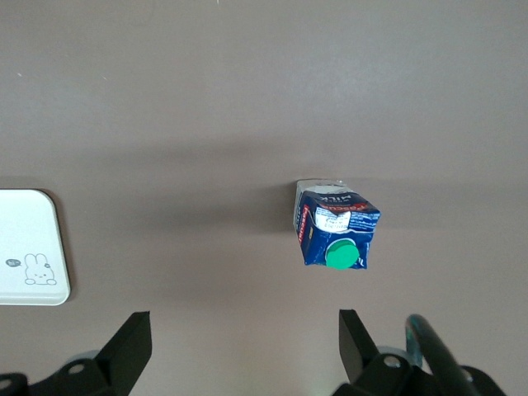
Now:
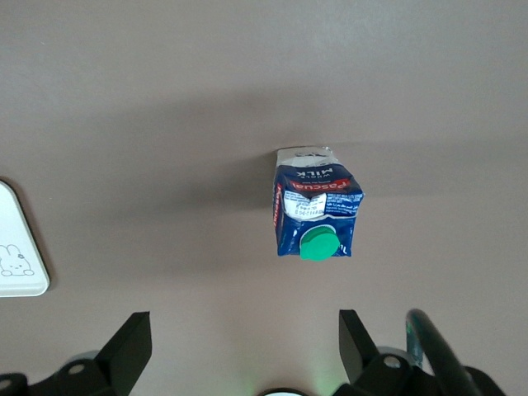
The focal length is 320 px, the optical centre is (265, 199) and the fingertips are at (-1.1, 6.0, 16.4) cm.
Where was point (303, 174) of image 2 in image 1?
[325, 199]
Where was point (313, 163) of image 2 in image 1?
[332, 191]
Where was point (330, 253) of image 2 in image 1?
[350, 264]
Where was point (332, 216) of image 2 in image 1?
[354, 231]
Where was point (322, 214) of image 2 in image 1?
[346, 229]
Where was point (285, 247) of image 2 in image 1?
[312, 256]
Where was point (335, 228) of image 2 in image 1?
[355, 242]
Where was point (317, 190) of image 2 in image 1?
[340, 210]
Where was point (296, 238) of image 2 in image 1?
[323, 247]
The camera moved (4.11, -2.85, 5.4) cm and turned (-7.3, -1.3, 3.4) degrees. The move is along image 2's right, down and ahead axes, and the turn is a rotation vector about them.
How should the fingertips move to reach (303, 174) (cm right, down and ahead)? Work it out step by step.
Match in image 1: (325, 199)
Lens distortion: small
Without the rotation = (325, 199) rotated by (7.3, 1.3, -3.4) degrees = (332, 154)
Shift in x = 332 − 303 = 29 px
Pixels from centre = 332 − 265 = 67 px
Depth = (focal length × move right − pixels from centre × move ahead) ÷ shift = (320 × 4.11 − 67 × 5.4) ÷ 29 = (1315.2 − 361.8) ÷ 29 = 953.4 ÷ 29 = 32.9 cm
Right of the camera = (x − centre x) × depth ÷ focal length = (303 − 265) × 32.9 ÷ 320 = 3.9 cm
Down from the camera = (y − centre y) × depth ÷ focal length = (174 − 199) × 32.9 ÷ 320 = -2.6 cm
From the fingertips = (right, down, depth) − fingertips = (3.9, -2.6, 32.9) − (-1.1, 6.0, 16.4) = (5.0, -8.6, 16.5) cm
Would the fingertips close on that exact spot? no
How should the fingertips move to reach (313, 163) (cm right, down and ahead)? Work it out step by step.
Match in image 1: (332, 191)
Lens distortion: small
Without the rotation = (332, 191) rotated by (7.3, 1.3, -3.4) degrees = (339, 145)
Shift in x = 339 − 313 = 26 px
Pixels from centre = 339 − 265 = 74 px
Depth = (focal length × move right − pixels from centre × move ahead) ÷ shift = (320 × 4.11 − 74 × 5.4) ÷ 26 = (1315.2 − 399.6) ÷ 26 = 915.6 ÷ 26 = 35.2 cm
Right of the camera = (x − centre x) × depth ÷ focal length = (313 − 265) × 35.2 ÷ 320 = 5.3 cm
Down from the camera = (y − centre y) × depth ÷ focal length = (163 − 199) × 35.2 ÷ 320 = -4.0 cm
From the fingertips = (right, down, depth) − fingertips = (5.3, -4.0, 35.2) − (-1.1, 6.0, 16.4) = (6.4, -10.0, 18.8) cm
Would the fingertips close on that exact spot? no
